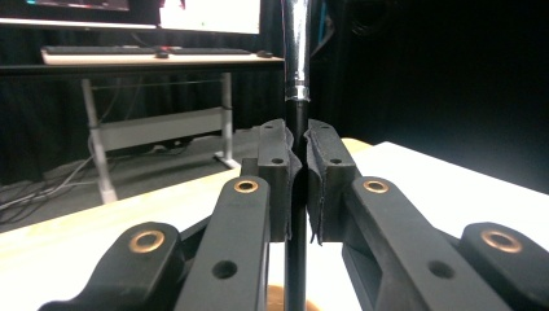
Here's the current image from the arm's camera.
<question>Tell me the distance between the camera and pixel (387, 74).
(a) 45 inches
(b) 66 inches</question>
<answer>a</answer>
<question>which is deeper pixel (396, 261) or pixel (99, 99)
(a) pixel (396, 261)
(b) pixel (99, 99)</question>
<answer>b</answer>
<question>Please report the distance between the lens and pixel (203, 52).
(a) 39 inches
(b) 57 inches
(c) 83 inches</question>
<answer>b</answer>
<question>Pixel (127, 224) vs pixel (118, 161), which is nearer the lens?
(a) pixel (118, 161)
(b) pixel (127, 224)</question>
<answer>b</answer>
<question>Tell me if pixel (242, 222) is beyond 1.5 inches from the camera.
(a) No
(b) Yes</question>
<answer>b</answer>
<question>how far is it pixel (396, 261) to pixel (127, 224)
(a) 13 inches
(b) 7 inches</question>
<answer>a</answer>
